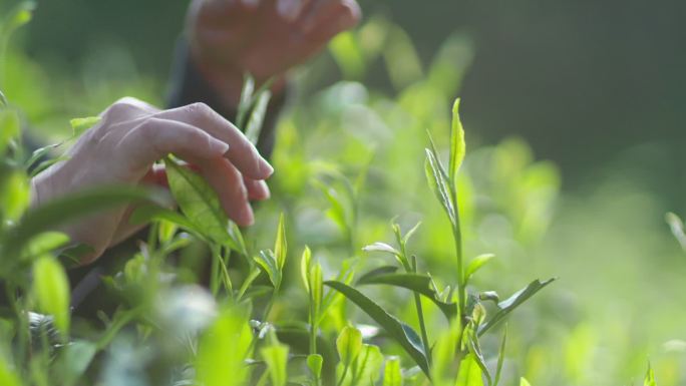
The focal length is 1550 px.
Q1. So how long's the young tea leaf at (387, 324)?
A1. 75 mm

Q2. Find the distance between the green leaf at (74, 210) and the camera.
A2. 731 mm

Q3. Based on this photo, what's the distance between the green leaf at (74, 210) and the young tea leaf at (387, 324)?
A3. 213 mm

